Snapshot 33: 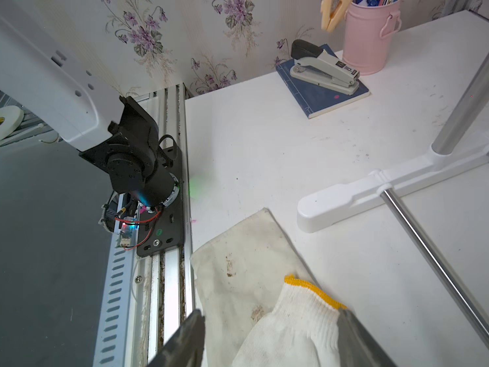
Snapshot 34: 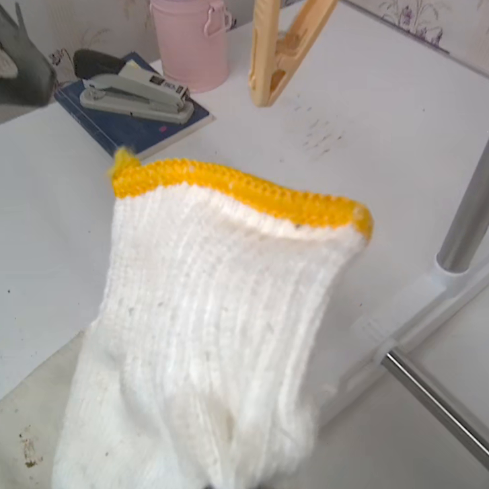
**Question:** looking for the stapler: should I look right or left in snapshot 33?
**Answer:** Right.

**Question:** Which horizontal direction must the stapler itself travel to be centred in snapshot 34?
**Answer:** Right.

